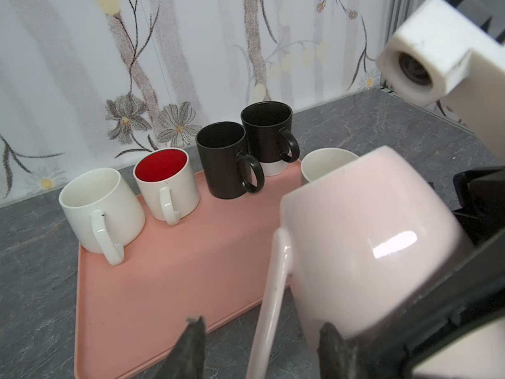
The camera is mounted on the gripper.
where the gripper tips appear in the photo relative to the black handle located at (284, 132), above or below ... below
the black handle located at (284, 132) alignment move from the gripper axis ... 4.1cm right and 4.7cm down
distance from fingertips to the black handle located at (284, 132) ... 36.5cm
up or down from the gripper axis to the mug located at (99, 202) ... down
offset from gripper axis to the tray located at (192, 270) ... 9.1cm left and 18.1cm down
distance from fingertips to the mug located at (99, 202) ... 33.5cm
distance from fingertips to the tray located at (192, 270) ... 29.7cm
